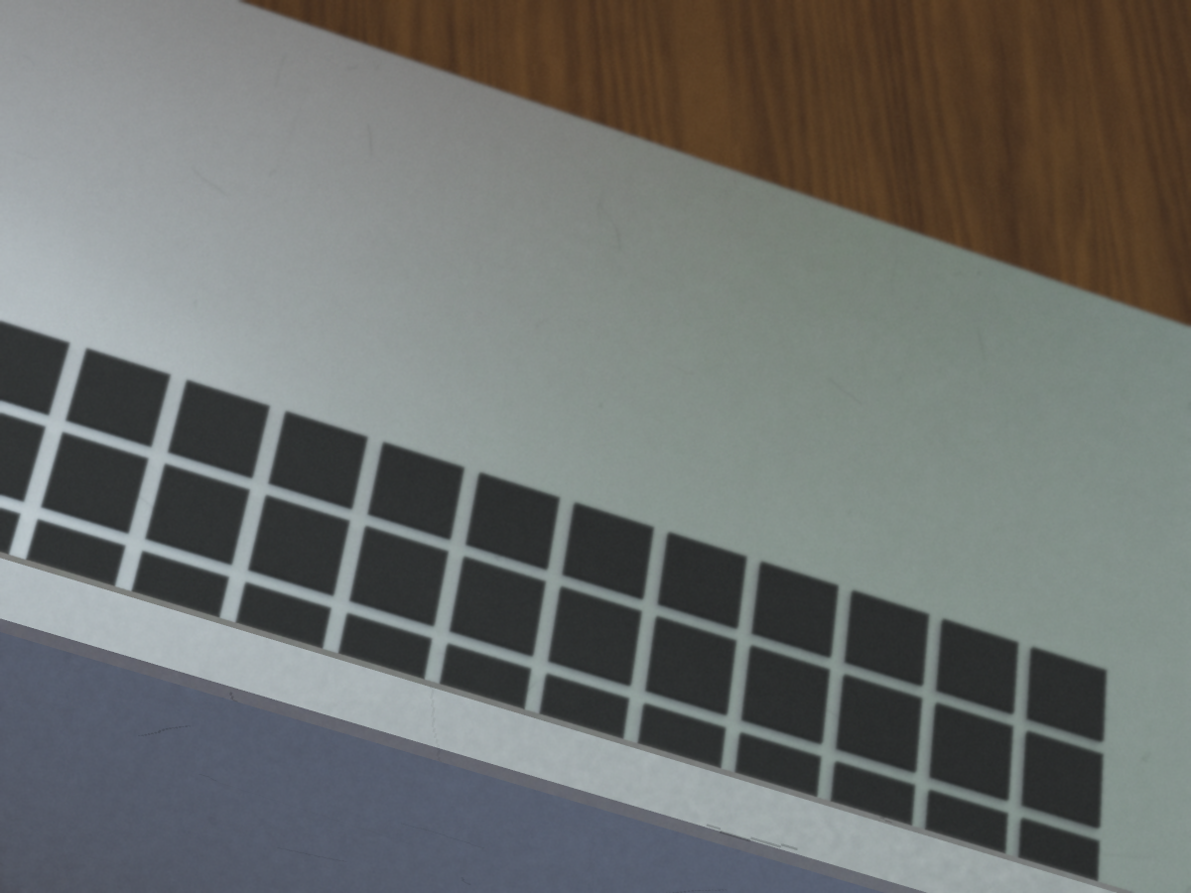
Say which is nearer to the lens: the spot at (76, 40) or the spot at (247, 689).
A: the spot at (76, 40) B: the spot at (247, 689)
B: the spot at (247, 689)
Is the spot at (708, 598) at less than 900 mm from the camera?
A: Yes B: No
A: Yes
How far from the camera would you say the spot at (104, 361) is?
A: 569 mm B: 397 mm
A: 569 mm
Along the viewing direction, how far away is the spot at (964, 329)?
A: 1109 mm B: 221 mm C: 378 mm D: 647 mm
D: 647 mm
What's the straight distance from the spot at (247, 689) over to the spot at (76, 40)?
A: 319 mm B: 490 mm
A: 319 mm
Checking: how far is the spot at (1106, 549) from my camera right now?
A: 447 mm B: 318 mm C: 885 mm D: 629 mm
D: 629 mm
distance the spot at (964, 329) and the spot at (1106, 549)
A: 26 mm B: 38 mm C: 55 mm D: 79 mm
C: 55 mm
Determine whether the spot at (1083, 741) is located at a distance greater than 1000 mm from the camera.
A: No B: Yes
A: No
